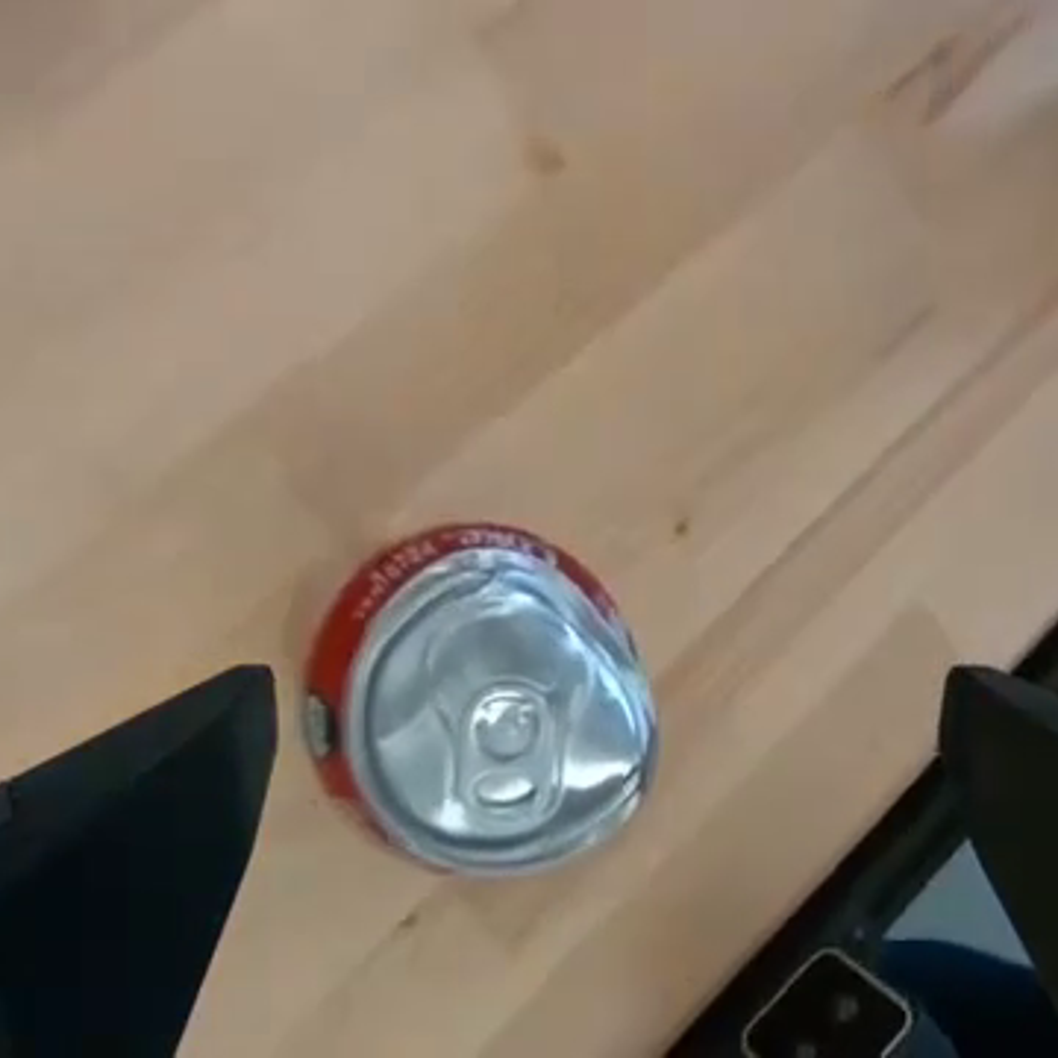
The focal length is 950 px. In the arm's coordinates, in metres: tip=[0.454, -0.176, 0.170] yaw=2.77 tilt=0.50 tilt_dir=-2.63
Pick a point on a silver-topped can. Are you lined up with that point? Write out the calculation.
Silver-topped can: at (477, 706)
Spot straight below the gripper: (474, 662)
Offset right in the picture ≈ 0.001 m
Offset up in the picture ≈ -0.007 m
Picture right, in the arm's axes = (cos(yaw), sin(yaw)) = (cos(2.77), sin(2.77)) = (-0.932, 0.363)
Picture up, in the arm's axes = (-sin(yaw), cos(yaw)) = (-0.363, -0.932)
Move = offset right * picture right + offset up * picture up = 0.001 * (-0.932, 0.363) + (-0.007) * (-0.363, -0.932) = (0.002, 0.007) m
New position = tip + move = (0.454, -0.176) + (0.002, 0.007) = (0.456, -0.169) m
Distance to move = sqrt(0.002^2 + 0.007^2) = 0.007 m
Lined up (within 0.02 m)? 0.007 < 0.02, so yes
